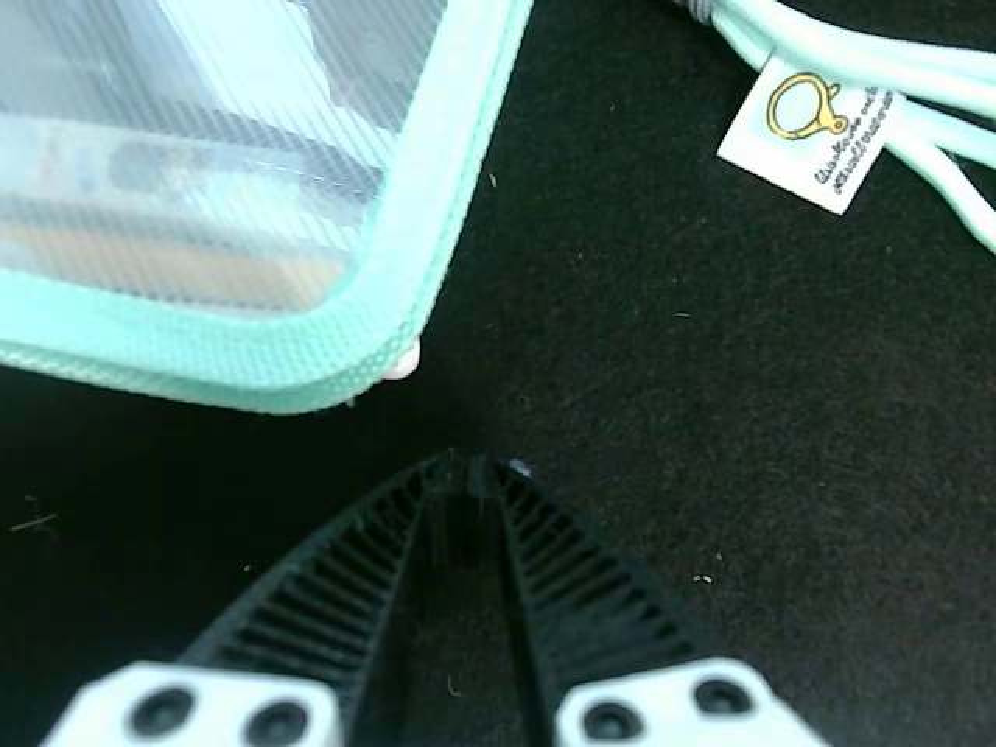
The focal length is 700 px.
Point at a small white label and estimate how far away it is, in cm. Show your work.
Pixel: (806, 131)
Opposite edges: (749, 96), (875, 157)
Size in the image = sqrt((875 - 749)**2 + (157 - 96)**2) = 140 px
Actual size ~ 3.0 cm
Distance from the camera = focal length * actual size / size in the image = 700 * 3.0 / 140 = 15.0 cm
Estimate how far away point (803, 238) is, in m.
0.154
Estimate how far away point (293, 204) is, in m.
0.152
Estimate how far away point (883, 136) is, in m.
0.156
